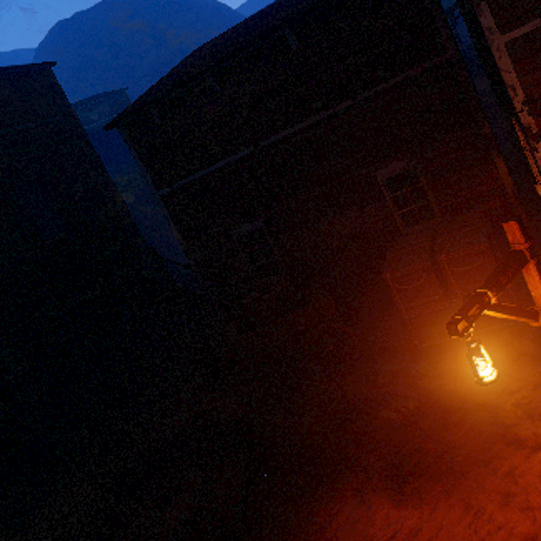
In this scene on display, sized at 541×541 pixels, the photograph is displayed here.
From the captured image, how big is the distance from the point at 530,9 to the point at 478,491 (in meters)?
6.65

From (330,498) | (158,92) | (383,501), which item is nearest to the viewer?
(383,501)

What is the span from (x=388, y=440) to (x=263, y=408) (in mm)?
3514

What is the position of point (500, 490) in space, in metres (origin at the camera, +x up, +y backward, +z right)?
(-2.78, -7.25, 2.96)

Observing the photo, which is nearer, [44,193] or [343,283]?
[343,283]

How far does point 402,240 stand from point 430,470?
5.25 meters

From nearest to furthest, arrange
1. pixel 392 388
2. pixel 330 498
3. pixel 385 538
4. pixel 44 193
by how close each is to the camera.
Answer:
pixel 385 538 < pixel 330 498 < pixel 392 388 < pixel 44 193

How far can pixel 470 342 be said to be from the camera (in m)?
5.26

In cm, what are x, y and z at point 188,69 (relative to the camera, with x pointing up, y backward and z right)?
(499, -1264, -200)

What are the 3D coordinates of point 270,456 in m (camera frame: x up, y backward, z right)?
(-3.38, -10.25, 0.00)

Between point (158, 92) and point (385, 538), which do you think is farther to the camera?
point (158, 92)

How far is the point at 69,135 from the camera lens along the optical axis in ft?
65.3

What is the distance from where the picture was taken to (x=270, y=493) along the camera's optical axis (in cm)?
934

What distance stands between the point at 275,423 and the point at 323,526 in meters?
3.20

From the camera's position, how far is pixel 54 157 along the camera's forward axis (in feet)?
62.2

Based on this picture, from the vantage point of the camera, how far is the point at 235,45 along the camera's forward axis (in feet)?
38.4

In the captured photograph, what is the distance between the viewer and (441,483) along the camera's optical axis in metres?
7.79

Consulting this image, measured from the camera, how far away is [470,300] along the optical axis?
211 inches

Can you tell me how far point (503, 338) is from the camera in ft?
31.6

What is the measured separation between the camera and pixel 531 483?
7089 millimetres

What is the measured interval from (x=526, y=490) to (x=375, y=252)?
6.53 m

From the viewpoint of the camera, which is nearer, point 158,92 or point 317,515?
point 317,515

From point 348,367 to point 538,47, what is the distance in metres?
7.11
